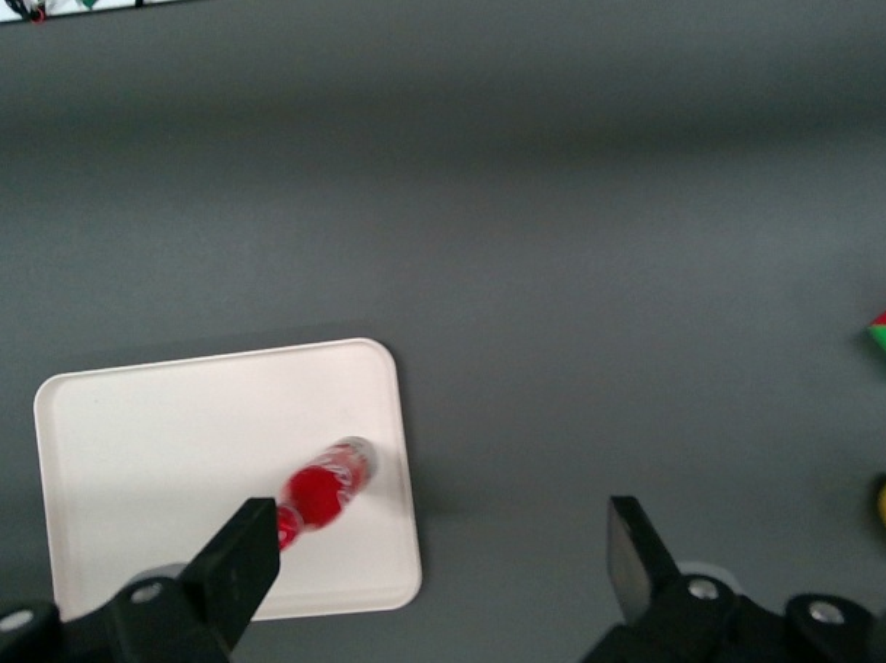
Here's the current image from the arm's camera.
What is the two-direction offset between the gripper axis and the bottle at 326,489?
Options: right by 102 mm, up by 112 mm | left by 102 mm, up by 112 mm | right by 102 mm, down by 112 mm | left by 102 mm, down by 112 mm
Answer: left by 102 mm, down by 112 mm
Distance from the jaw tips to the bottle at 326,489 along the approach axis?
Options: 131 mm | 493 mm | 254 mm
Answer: 254 mm
